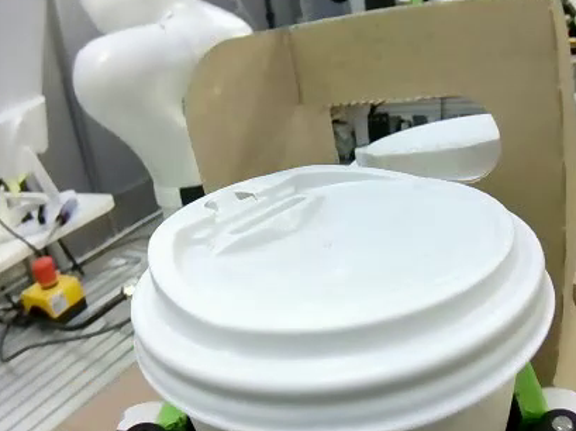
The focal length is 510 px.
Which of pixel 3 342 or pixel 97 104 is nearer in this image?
pixel 97 104

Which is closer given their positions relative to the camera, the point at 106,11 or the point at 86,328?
the point at 106,11

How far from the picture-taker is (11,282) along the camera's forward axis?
824 millimetres

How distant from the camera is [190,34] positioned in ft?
1.924

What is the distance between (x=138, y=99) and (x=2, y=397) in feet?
1.436

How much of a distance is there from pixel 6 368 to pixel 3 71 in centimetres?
54.5

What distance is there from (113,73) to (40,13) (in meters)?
0.703

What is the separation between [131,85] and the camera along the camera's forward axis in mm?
554

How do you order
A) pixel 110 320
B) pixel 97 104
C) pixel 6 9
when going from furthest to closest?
pixel 6 9 → pixel 110 320 → pixel 97 104

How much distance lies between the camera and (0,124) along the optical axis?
31.55 inches

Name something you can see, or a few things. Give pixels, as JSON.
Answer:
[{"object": "white lidded cup", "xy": [344, 333]}]

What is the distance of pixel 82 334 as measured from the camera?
71.0cm

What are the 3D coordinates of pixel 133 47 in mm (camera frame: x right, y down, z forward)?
(-178, -190, 546)

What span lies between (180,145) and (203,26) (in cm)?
15.1

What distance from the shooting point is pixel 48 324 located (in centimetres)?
75.9

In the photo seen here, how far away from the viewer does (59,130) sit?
9.928 ft

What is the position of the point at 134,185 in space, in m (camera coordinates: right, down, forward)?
(-1.156, -0.226, 3.744)

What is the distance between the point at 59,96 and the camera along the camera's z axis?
2.963 m
